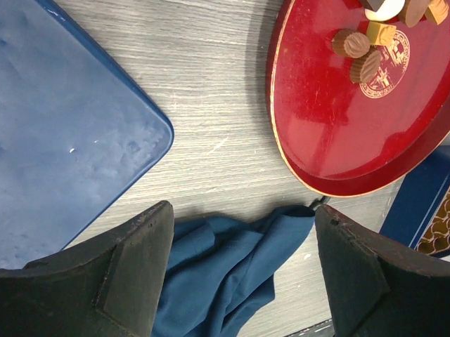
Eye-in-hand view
Q1. Is it the dark blue cloth at (228,255) or the red tray at (358,131) that is closer to the gripper's fingertips?
A1. dark blue cloth

Q2. In camera-relative terms, what left/right, up/down and forward/back movement carries the red tray at (358,131) to the position of the gold emblem at (385,80)? (Unit: centimeters)
A2. right by 2.1; up by 5.3; back by 2.5

